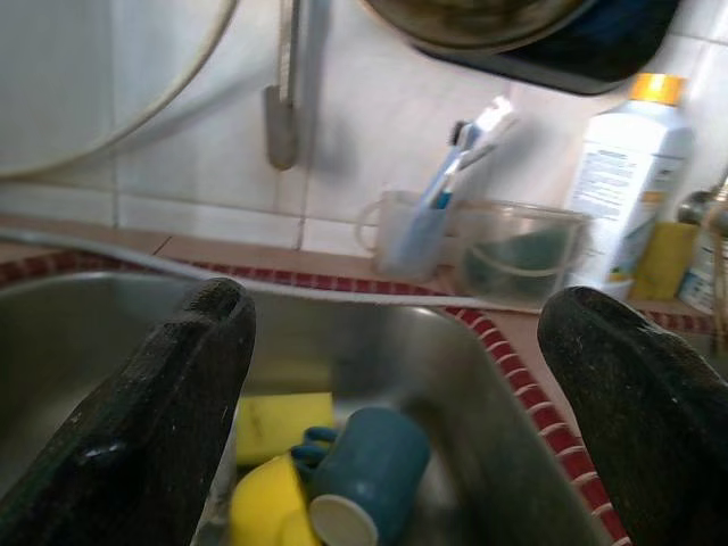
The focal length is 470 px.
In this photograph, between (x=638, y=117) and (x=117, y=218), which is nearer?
(x=638, y=117)

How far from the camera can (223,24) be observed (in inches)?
13.78

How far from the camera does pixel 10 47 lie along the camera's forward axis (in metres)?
0.40

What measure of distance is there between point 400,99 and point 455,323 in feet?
0.74

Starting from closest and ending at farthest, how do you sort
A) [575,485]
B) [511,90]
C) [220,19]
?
1. [575,485]
2. [220,19]
3. [511,90]

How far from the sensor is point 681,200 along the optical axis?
52.6 centimetres

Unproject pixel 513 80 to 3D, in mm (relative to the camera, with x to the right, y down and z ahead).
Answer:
(148, -192, 456)

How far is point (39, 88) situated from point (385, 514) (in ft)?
1.55

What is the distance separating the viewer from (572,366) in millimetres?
90

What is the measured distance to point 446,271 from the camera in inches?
18.56

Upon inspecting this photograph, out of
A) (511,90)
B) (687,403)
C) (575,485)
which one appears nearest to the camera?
(687,403)

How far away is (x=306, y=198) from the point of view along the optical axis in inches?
18.95

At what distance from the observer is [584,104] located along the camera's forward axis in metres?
0.47

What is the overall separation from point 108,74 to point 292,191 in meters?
0.20

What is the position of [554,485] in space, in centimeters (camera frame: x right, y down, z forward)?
(11.1, 12.6, 26.8)

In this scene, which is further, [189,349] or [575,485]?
[575,485]

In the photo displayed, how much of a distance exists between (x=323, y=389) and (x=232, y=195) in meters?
0.22

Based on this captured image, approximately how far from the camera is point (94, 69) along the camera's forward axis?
1.357 feet

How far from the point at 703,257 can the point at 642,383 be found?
564 mm

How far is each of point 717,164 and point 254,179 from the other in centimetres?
51.3

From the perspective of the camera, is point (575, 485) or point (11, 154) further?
point (11, 154)

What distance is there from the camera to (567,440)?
0.28 meters

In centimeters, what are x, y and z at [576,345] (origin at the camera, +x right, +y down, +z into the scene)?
(4.1, 1.4, 8.9)
